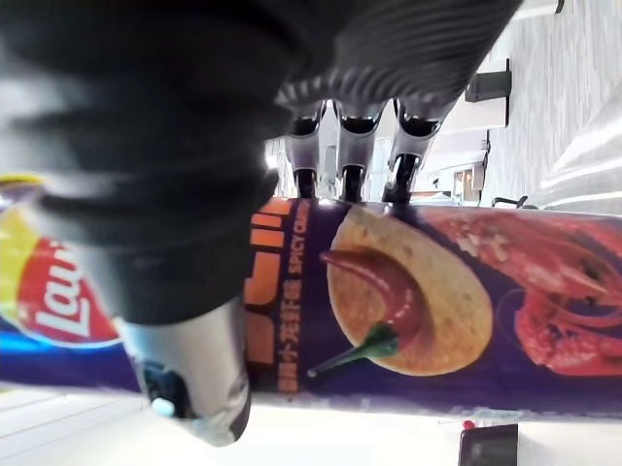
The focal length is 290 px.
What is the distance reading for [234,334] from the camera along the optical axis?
70 millimetres

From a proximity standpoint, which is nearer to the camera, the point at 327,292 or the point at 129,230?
the point at 129,230

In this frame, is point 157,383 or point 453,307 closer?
point 157,383

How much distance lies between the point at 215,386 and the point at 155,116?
59mm

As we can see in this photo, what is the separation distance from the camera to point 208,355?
66mm

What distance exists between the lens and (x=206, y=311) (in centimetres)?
6.1

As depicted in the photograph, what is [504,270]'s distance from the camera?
0.092 meters

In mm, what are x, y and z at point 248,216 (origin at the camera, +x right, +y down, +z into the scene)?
(-11, -5, 58)

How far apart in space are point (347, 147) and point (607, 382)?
113mm

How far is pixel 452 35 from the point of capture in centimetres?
6.1

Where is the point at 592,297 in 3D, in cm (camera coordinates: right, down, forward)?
(8.6, 1.6, 8.7)

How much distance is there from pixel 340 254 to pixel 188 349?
0.167 ft

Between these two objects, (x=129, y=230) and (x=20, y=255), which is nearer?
(x=129, y=230)

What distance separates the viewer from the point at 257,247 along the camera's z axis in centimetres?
9.5

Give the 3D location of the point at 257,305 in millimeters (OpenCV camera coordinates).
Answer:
(-14, 19, 89)

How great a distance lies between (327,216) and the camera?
10.1cm

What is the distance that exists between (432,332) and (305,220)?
5.2 cm

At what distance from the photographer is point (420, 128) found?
109 millimetres

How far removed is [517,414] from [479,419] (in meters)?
0.011

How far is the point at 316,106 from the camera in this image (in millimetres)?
100
